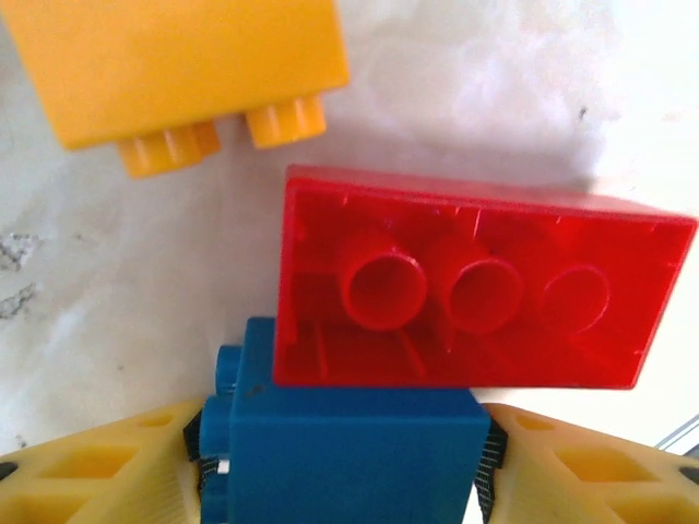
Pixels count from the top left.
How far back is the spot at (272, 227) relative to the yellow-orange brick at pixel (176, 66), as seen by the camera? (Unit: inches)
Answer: about 1.5 inches
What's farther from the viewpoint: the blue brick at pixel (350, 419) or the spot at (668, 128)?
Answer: the spot at (668, 128)
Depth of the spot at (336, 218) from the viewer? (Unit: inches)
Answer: about 2.5 inches
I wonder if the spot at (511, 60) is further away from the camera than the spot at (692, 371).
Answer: no
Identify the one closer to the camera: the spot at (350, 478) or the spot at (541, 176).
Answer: the spot at (350, 478)
